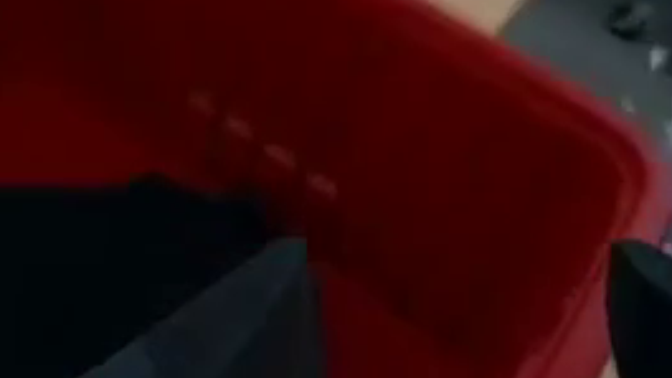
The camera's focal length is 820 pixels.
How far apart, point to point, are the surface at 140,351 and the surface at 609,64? 101.1 inches
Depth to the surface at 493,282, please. 18.2 inches
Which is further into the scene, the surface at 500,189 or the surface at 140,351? the surface at 500,189
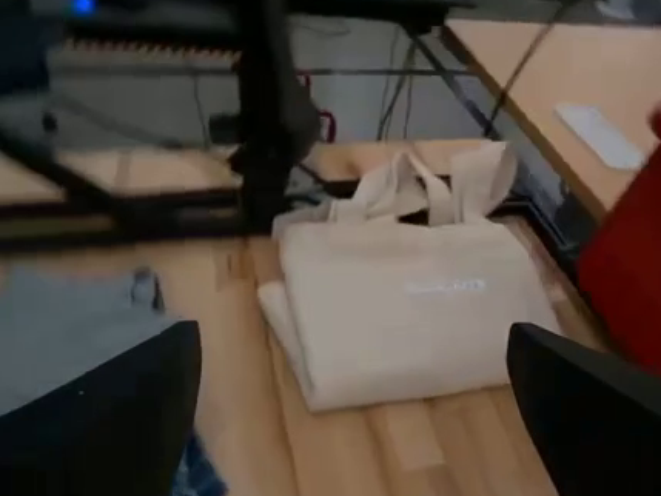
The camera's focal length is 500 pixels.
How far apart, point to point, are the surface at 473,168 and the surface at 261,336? 13.7 inches
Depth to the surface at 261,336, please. 20.2 inches
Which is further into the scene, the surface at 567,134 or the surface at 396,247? the surface at 567,134
